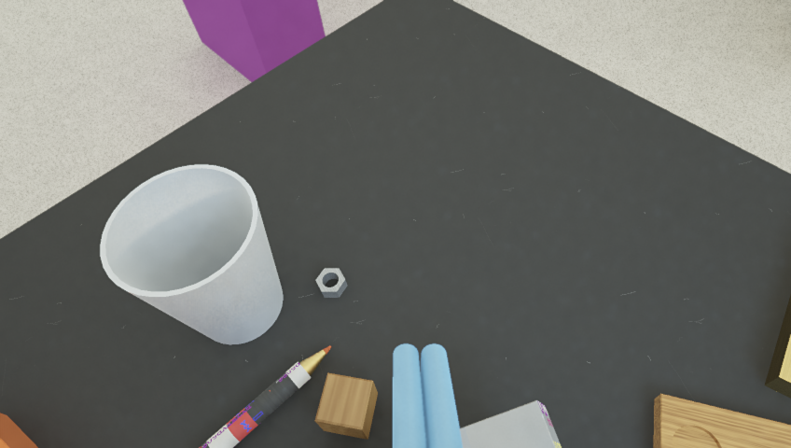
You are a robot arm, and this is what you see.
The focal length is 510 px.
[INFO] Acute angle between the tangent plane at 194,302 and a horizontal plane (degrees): 83
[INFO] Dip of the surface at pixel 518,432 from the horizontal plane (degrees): 22
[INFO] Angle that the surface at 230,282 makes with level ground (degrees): 83
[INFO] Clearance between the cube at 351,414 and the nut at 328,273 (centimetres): 6.5
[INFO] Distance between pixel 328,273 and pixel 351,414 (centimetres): 11.1
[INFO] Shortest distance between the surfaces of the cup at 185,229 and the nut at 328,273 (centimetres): 2.6
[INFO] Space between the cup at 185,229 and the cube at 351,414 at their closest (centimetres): 6.3
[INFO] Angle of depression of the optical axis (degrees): 56
